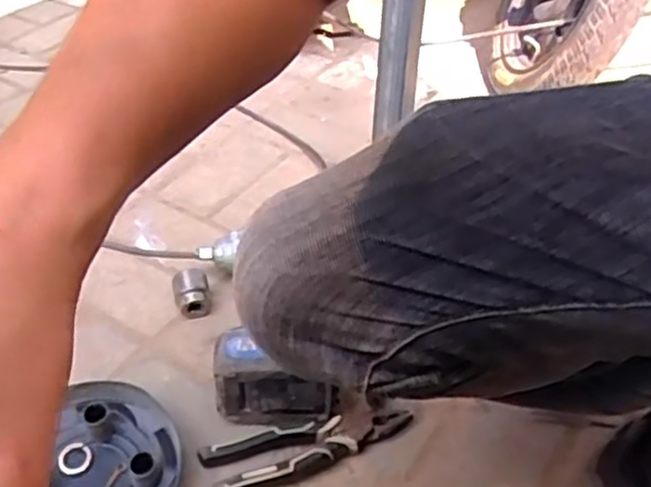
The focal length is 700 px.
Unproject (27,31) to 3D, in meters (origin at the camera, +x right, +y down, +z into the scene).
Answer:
(-0.592, -0.423, 1.328)

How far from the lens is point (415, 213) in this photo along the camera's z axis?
42.1 cm

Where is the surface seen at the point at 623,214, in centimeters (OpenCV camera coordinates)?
(16.2, -1.6, 39.4)

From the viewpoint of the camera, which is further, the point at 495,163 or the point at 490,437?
the point at 490,437

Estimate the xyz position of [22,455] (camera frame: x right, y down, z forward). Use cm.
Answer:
(-7.7, 5.4, 17.5)

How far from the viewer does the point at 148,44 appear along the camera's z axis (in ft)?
0.80

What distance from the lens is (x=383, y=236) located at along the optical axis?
41.8 centimetres

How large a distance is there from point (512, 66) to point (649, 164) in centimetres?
74.4

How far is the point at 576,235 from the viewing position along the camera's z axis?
1.323 feet

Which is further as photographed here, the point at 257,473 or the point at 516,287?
the point at 257,473

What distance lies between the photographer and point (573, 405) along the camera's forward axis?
547 mm

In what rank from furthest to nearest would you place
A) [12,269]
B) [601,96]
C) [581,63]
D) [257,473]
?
1. [581,63]
2. [257,473]
3. [601,96]
4. [12,269]

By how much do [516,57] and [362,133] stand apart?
0.27 metres

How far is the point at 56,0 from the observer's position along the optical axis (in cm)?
140.7

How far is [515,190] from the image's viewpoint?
420 millimetres

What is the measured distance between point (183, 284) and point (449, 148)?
40.1 centimetres

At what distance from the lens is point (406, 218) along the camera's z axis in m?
0.42

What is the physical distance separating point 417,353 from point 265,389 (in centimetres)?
25.0

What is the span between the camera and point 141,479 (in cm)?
58.9

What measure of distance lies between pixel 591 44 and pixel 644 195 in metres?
0.59

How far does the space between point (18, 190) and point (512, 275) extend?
11.32 inches

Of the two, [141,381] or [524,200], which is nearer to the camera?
[524,200]

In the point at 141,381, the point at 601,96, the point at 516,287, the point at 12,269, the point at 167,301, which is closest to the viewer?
the point at 12,269
